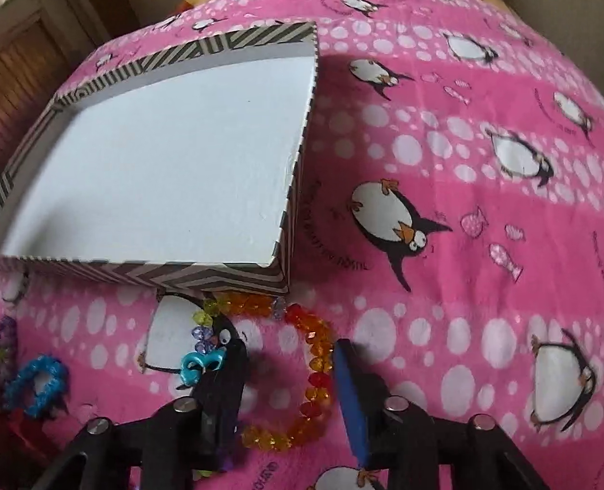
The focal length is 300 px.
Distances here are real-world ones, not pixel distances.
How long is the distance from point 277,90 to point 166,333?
185mm

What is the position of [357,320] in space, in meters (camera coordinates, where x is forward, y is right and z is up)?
(0.122, 0.024, -0.032)

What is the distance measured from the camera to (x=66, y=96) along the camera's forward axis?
0.246m

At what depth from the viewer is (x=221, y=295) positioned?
0.439 ft

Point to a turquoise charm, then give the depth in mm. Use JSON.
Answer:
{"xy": [202, 363], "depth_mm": 115}

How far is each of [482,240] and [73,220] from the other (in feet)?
0.886

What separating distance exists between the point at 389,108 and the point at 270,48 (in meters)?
0.124

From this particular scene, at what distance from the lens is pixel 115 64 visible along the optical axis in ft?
1.000

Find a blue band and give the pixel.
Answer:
(36, 382)

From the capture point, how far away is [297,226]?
148 mm

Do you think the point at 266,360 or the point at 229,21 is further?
the point at 229,21

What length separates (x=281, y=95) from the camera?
20.0 centimetres

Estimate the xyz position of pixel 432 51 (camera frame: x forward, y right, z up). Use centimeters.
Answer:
(20.7, 12.0, 17.8)

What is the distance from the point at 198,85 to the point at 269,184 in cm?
15.0

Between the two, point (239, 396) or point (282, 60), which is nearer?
point (239, 396)

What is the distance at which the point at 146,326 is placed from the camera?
0.131 metres

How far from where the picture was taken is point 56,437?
0.332ft

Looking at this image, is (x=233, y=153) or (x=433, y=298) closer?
(x=433, y=298)

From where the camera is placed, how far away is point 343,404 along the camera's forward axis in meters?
0.091
